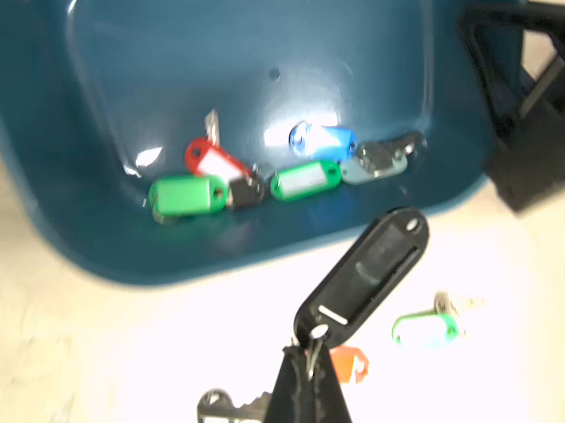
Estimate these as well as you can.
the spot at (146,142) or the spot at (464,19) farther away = The spot at (146,142).
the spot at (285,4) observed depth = 20 cm.
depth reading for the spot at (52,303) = 21 cm.
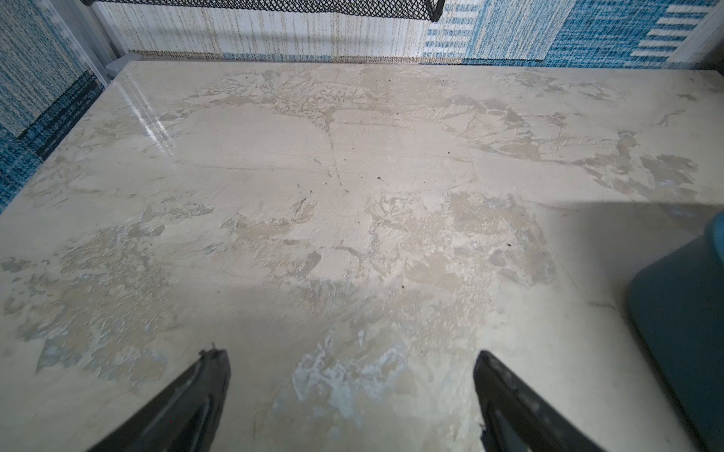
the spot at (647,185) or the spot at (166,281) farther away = The spot at (647,185).
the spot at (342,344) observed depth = 16 cm.
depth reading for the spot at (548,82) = 34 cm.
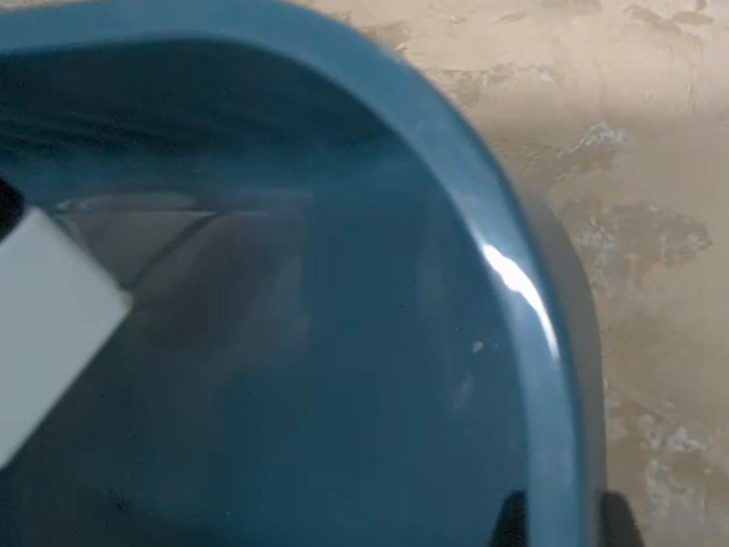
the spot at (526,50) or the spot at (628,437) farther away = The spot at (526,50).
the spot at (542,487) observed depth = 7 cm.
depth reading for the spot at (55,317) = 12 cm.
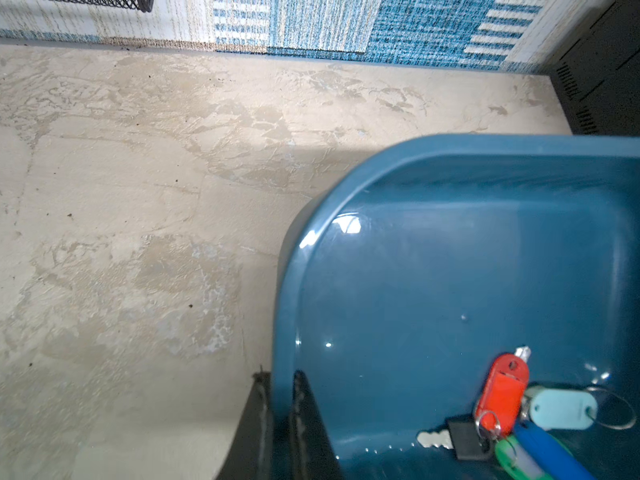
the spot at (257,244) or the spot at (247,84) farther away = The spot at (247,84).
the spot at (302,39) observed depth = 32 cm.
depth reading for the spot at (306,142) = 26 cm.
